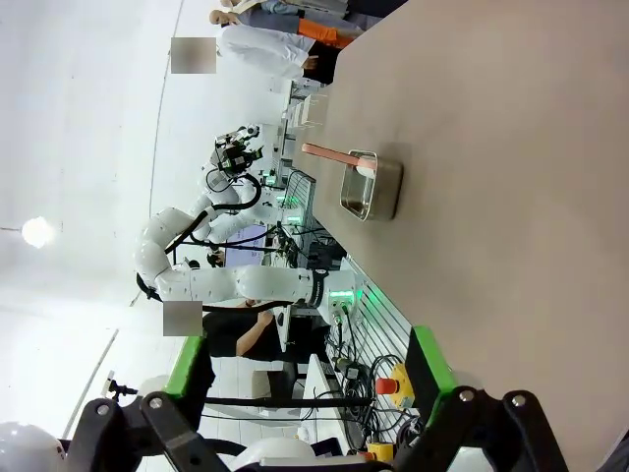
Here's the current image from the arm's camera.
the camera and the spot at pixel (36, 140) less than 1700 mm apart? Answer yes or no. No.
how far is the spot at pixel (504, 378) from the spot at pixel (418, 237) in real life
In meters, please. Approx. 0.276 m.
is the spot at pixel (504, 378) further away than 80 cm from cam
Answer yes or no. No.
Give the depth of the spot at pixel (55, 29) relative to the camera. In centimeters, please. Approx. 286.8 cm.
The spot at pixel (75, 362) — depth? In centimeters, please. Approx. 299.2 cm.
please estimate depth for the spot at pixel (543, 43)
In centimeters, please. Approx. 29.3 cm.
